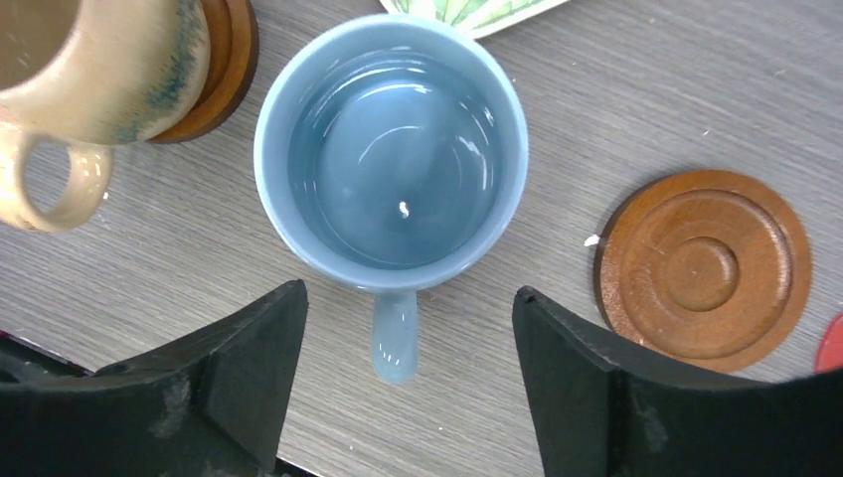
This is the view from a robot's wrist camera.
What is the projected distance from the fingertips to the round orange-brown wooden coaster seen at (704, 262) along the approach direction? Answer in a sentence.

I'd say 2.2 inches.

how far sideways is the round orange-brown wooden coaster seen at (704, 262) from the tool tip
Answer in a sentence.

It comes to 6.2 inches right.

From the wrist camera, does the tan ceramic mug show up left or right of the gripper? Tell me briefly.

Should be left.

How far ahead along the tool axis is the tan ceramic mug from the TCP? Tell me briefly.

Looks like 2.5 inches.

